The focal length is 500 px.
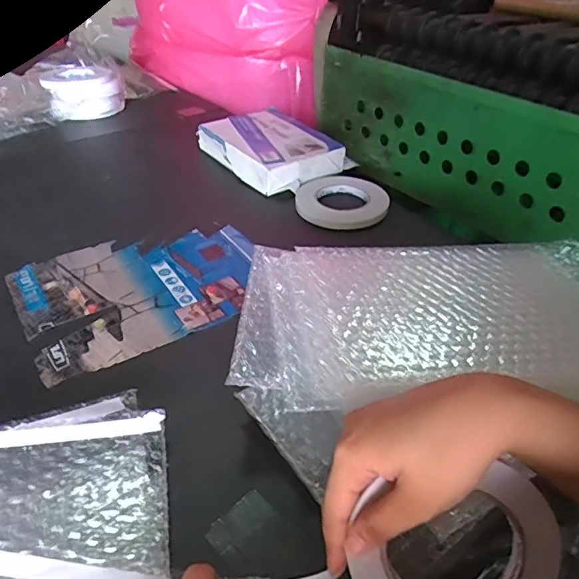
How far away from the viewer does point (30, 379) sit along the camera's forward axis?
0.456 metres

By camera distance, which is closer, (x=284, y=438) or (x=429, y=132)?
(x=284, y=438)

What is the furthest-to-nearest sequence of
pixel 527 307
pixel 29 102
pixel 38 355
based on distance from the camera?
pixel 29 102 > pixel 38 355 > pixel 527 307

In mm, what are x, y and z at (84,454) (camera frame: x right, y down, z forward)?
(-156, 126, 376)

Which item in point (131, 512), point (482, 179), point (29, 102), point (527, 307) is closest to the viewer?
point (131, 512)

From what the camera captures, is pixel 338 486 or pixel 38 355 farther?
pixel 38 355

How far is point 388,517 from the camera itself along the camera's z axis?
0.259 m

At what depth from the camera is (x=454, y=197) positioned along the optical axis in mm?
856

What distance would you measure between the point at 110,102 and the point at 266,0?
37.6 cm

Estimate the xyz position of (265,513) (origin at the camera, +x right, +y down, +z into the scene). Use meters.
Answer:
(-0.017, 0.162, 0.359)

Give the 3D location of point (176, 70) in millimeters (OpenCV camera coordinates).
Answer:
(-264, -509, 1150)

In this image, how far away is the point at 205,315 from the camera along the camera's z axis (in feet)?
1.734

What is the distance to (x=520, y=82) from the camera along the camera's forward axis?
2.319ft

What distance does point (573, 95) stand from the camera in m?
0.659

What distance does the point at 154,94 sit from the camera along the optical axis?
1.111 metres

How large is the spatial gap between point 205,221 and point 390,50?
1.547ft

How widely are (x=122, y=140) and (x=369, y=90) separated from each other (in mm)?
458

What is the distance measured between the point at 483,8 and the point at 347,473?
3.488ft

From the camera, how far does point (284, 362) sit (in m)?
0.386

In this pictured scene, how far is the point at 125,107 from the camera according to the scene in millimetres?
1027

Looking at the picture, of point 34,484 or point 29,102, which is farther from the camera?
point 29,102

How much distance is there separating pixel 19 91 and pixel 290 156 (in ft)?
1.969

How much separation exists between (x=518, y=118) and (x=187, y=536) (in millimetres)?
684
